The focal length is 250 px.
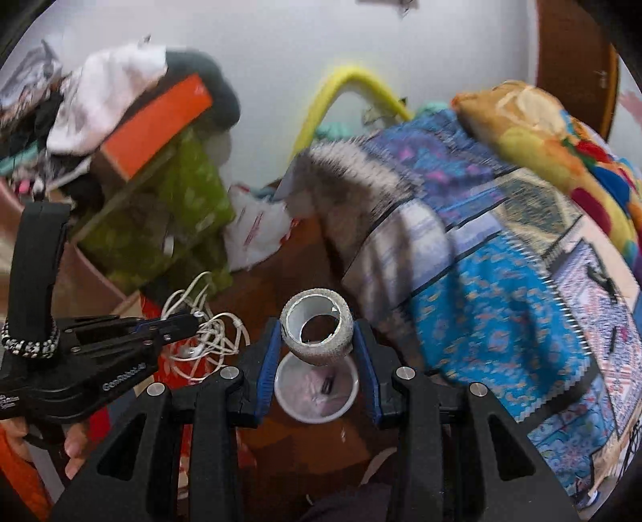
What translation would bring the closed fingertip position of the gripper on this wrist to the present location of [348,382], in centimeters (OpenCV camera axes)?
(9.6, 28.2, 49.3)

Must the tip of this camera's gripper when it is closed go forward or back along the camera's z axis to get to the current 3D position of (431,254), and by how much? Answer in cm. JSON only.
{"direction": "forward", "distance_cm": 18.0}

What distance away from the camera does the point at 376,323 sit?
420 mm

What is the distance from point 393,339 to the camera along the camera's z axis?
400 mm

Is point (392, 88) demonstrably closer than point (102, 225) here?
No

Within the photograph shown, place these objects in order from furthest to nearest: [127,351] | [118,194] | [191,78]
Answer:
[118,194]
[191,78]
[127,351]

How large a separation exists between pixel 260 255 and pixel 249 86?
2.302 feet

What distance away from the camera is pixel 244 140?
93.8 centimetres

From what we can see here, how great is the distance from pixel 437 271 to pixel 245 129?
95.0cm

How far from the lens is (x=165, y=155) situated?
430mm

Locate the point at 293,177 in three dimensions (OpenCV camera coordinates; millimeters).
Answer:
(-45, -201, 541)

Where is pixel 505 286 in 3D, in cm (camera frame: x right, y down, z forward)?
(25.3, 2.7, 25.4)

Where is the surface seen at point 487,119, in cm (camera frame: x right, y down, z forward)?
(47.7, -40.1, 46.2)

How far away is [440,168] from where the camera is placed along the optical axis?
35.5 cm

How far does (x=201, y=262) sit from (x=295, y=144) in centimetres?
68.4

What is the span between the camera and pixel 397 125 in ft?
1.678

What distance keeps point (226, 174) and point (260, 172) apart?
16.5 centimetres

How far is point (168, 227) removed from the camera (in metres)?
0.595

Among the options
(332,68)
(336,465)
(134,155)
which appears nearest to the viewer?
(134,155)

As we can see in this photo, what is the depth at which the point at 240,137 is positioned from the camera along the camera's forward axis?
0.921 metres

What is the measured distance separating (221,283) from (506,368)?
2.988 feet

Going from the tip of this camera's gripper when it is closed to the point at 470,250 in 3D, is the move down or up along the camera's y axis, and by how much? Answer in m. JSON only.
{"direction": "up", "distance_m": 0.057}

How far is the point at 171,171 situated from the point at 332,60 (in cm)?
87.0

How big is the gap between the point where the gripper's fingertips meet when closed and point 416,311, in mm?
240

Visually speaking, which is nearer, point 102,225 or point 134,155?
point 134,155

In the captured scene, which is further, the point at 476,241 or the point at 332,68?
the point at 332,68

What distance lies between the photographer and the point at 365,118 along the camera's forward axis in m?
1.102
